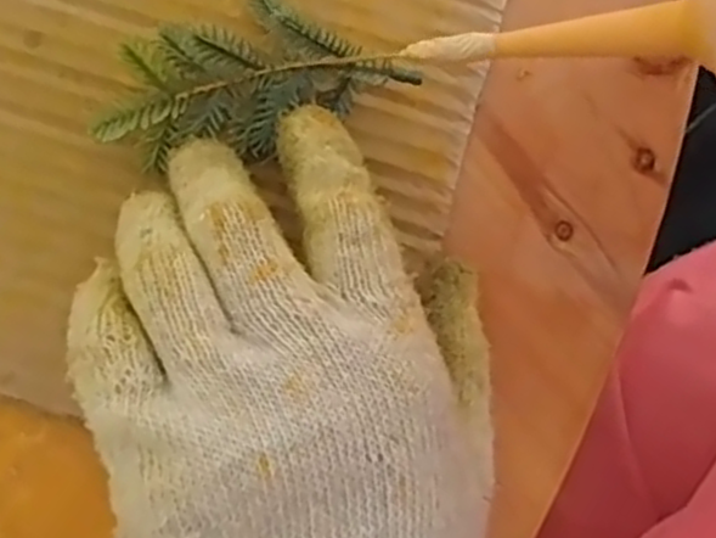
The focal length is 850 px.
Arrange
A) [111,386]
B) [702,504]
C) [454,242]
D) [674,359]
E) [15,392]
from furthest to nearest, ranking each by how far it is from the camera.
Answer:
[674,359] → [702,504] → [454,242] → [15,392] → [111,386]

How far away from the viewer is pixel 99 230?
244mm

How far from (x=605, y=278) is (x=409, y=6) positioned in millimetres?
104

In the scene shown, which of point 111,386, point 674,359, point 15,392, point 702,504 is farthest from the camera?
point 674,359

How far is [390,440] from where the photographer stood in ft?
0.634

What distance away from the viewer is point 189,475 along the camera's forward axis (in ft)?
0.600

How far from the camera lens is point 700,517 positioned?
287mm

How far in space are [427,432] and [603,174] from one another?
11.5cm

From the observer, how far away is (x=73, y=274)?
0.799 ft

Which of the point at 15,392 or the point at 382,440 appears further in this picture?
the point at 15,392

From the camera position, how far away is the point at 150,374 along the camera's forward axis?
193mm

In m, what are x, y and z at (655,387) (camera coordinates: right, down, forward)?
(0.125, 0.049, 0.369)

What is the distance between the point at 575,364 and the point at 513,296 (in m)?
0.027

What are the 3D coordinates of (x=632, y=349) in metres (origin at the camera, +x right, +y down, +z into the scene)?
(0.121, 0.034, 0.386)

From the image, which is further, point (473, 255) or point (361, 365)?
point (473, 255)

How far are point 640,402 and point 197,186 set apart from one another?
23.2 centimetres

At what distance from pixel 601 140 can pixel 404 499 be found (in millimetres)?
135

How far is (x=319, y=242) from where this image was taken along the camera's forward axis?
213mm

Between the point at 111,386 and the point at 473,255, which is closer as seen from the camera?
the point at 111,386

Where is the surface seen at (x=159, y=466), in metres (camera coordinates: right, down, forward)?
(-0.042, 0.041, 0.185)

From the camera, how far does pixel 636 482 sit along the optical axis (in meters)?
0.353

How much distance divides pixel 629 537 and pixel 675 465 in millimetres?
33

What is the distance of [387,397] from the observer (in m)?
0.195
